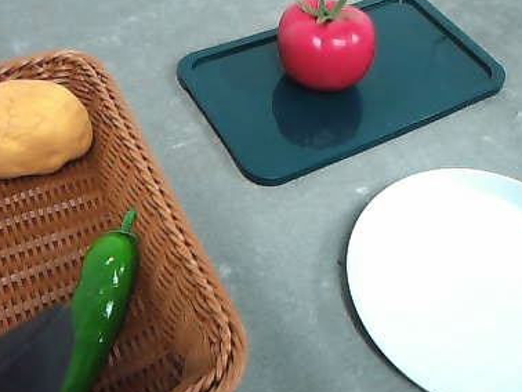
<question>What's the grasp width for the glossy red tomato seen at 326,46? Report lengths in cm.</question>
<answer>8.0 cm</answer>
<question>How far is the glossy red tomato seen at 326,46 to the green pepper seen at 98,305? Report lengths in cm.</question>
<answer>26.4 cm</answer>
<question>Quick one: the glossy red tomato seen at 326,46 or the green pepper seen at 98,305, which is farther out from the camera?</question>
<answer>the glossy red tomato</answer>
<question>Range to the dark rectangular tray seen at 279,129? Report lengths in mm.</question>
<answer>514 mm</answer>
